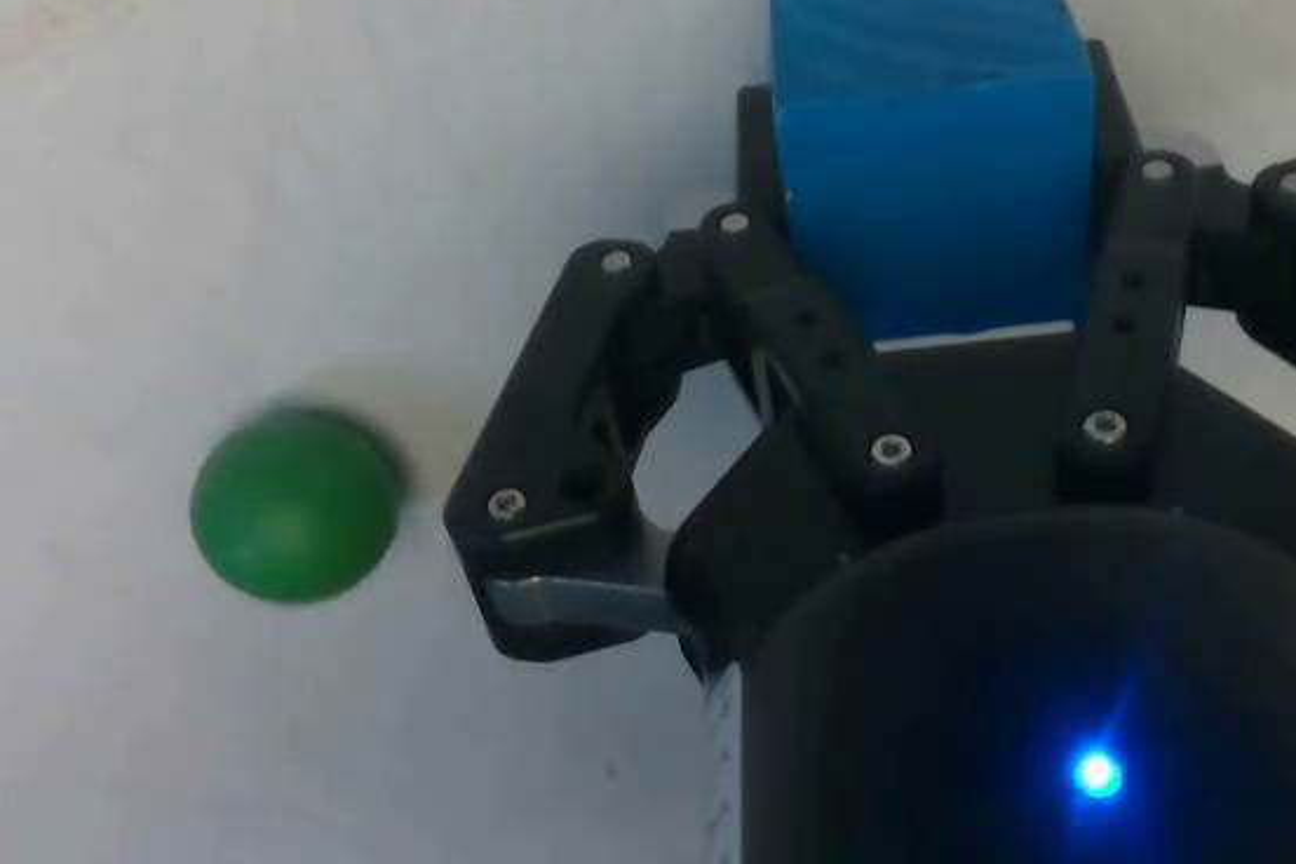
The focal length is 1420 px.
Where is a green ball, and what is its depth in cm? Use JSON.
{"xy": [294, 510], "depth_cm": 30.3}
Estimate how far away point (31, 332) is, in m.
0.319
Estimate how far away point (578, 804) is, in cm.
41.7
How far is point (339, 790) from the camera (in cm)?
41.4
